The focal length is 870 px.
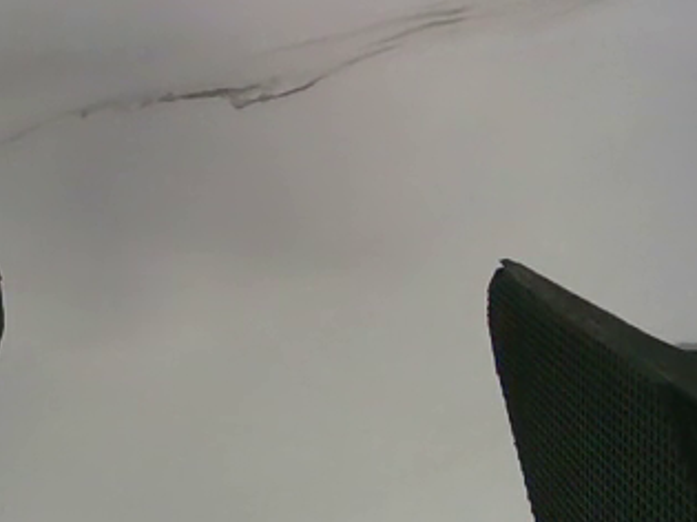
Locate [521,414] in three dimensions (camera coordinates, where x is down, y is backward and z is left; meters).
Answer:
(0.023, -0.141, -0.026)

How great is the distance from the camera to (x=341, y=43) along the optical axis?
0.29 metres

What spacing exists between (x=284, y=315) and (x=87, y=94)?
0.09 metres

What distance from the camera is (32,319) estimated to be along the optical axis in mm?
246

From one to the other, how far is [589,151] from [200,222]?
5.66 inches

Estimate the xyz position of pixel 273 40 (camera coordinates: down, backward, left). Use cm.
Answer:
(-7.4, -28.4, 2.5)

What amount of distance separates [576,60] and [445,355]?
12.1 centimetres

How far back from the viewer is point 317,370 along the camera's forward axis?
0.27 meters

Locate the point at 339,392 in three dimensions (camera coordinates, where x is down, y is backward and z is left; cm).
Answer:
(4.0, -27.4, 0.3)

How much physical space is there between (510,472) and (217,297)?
0.11 meters

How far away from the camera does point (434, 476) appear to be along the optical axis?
0.28 metres

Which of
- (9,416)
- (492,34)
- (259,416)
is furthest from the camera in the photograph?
(492,34)

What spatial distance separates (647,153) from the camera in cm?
32.6

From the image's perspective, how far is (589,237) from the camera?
0.31 meters

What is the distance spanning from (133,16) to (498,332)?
17.5cm

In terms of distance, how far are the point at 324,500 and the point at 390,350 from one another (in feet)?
0.16

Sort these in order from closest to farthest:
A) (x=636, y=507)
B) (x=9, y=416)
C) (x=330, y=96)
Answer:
1. (x=636, y=507)
2. (x=9, y=416)
3. (x=330, y=96)

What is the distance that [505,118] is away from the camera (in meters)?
0.31

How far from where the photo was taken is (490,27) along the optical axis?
1.025 feet

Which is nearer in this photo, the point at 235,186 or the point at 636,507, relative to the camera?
the point at 636,507

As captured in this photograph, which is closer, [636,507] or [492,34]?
[636,507]

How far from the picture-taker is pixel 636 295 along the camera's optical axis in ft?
1.03

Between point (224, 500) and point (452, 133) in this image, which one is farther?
point (452, 133)
